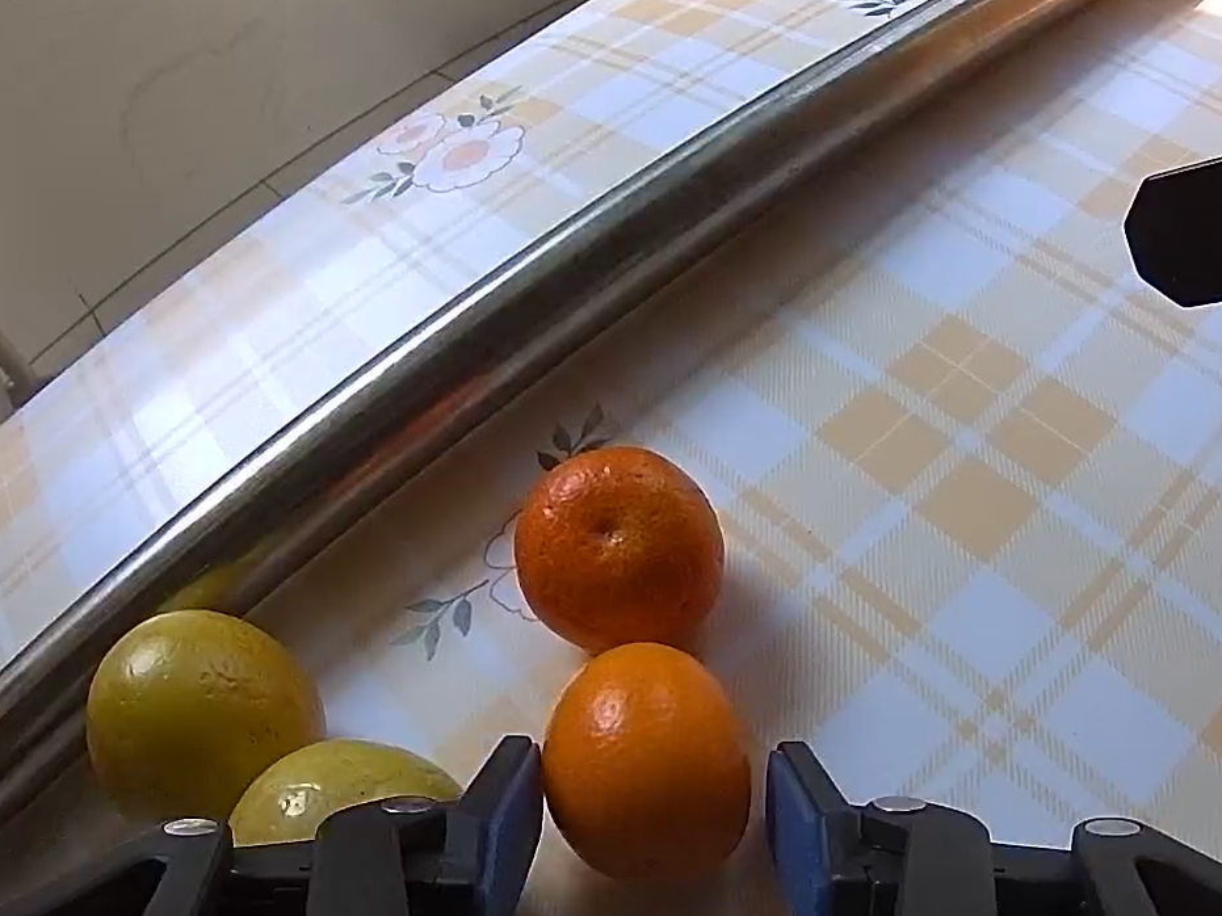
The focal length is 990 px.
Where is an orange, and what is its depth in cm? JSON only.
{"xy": [649, 788], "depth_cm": 13.4}
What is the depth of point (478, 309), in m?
0.218
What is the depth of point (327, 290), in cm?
28.4
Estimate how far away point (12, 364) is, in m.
0.962
